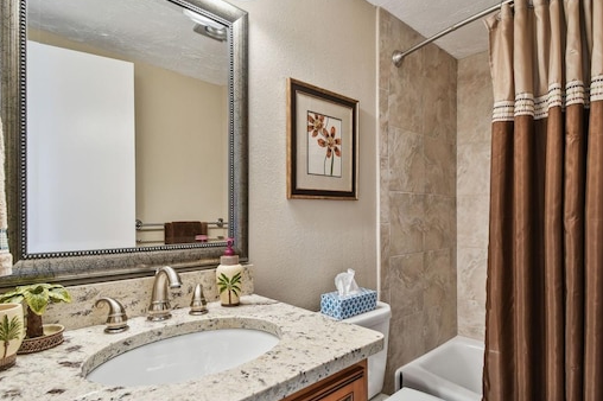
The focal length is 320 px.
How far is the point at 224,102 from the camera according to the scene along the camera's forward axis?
1.15 metres

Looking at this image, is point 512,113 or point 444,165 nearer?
point 512,113

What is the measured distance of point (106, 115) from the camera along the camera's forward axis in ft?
3.00

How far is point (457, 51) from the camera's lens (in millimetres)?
2194

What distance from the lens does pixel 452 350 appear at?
192cm

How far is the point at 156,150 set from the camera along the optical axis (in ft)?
3.25

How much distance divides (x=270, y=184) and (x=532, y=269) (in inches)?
41.9

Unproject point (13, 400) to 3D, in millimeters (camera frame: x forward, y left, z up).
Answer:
(487, 432, -302)

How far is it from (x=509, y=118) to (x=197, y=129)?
3.96ft

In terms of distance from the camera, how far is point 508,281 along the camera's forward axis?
1.25 metres

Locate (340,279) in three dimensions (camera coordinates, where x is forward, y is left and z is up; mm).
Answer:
(1368, -169, -344)

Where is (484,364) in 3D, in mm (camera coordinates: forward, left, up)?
(1276, -767, -688)

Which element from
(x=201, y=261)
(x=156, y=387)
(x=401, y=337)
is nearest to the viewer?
(x=156, y=387)

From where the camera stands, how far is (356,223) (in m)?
1.58

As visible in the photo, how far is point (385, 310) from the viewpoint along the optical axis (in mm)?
1357

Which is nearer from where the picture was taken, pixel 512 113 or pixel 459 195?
pixel 512 113

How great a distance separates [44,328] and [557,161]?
63.7 inches

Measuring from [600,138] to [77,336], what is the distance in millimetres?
1619

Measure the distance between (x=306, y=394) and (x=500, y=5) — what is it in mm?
1624

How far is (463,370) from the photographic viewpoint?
1896mm

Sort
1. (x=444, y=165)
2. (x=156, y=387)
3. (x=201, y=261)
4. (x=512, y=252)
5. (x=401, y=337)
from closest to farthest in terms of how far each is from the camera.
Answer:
(x=156, y=387)
(x=201, y=261)
(x=512, y=252)
(x=401, y=337)
(x=444, y=165)

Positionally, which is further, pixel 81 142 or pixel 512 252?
pixel 512 252

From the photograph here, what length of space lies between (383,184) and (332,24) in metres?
0.80
